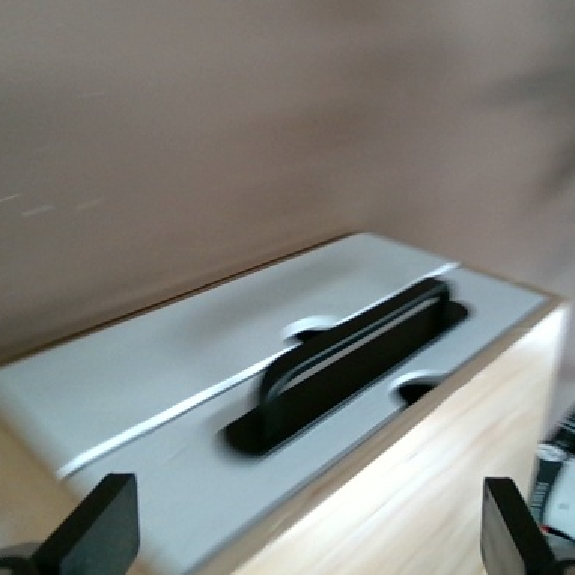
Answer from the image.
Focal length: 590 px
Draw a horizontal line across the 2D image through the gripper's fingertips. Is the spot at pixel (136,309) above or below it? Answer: Above
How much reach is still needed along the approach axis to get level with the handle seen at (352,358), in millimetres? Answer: Around 158 mm
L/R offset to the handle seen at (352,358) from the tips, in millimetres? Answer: 12 mm right
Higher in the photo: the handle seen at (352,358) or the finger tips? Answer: The handle seen at (352,358)
